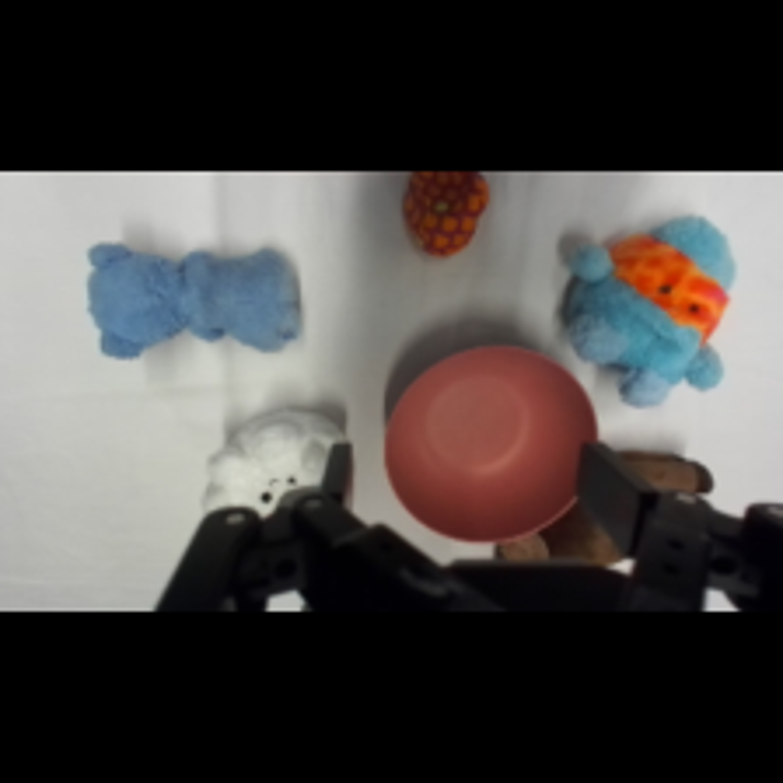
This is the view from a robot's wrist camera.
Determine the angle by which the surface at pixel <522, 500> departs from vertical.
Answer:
Around 29°.
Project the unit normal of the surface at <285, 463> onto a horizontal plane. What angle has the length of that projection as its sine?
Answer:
Around 20°.
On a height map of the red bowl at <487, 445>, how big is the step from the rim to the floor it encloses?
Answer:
Around 2.1 in.
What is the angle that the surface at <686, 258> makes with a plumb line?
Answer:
Around 61°.
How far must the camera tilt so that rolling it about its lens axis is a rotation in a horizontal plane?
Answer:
Around 17°.
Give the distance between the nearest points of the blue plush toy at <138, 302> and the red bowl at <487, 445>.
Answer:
Around 3.9 in.
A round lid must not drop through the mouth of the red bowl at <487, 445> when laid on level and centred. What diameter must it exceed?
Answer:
Around 6.6 in.
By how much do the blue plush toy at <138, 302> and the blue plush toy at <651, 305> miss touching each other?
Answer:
Around 8.4 in.
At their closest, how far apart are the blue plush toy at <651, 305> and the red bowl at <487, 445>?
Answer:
Around 0.7 in.
